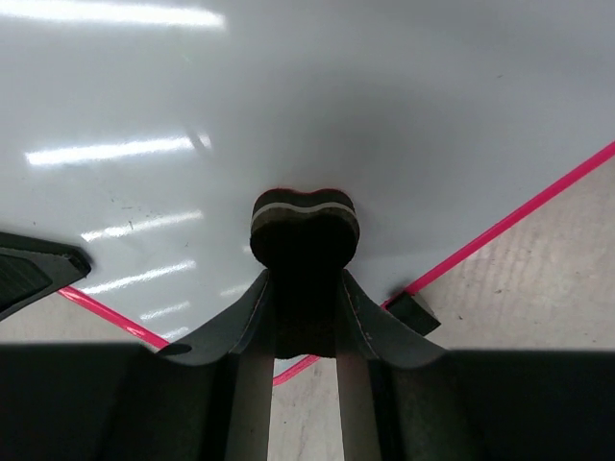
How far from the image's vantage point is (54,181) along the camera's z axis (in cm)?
13.6

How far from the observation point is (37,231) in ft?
0.483

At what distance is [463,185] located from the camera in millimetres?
159

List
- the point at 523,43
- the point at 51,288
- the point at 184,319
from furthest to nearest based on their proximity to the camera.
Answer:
the point at 184,319
the point at 51,288
the point at 523,43

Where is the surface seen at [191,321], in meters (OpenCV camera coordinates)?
(-0.058, 0.042, 0.185)

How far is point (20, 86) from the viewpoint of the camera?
12.0 centimetres

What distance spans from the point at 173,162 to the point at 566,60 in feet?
0.495

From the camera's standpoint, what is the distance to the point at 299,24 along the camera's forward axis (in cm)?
12.1

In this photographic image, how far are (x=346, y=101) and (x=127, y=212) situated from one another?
0.314 feet

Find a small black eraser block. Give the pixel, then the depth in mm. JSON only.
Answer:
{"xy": [305, 230], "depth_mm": 135}

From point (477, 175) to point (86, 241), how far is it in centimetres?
16.5

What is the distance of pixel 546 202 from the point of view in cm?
17.0

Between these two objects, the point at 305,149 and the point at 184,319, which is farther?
the point at 184,319

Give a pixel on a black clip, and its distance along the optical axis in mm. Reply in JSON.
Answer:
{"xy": [417, 314], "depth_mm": 177}

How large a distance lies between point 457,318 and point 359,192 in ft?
0.322

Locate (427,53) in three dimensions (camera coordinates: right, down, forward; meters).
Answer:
(0.041, -0.063, 0.129)

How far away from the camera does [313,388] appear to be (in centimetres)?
22.9

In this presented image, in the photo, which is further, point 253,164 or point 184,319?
point 184,319

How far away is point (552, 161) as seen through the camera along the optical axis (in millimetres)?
158
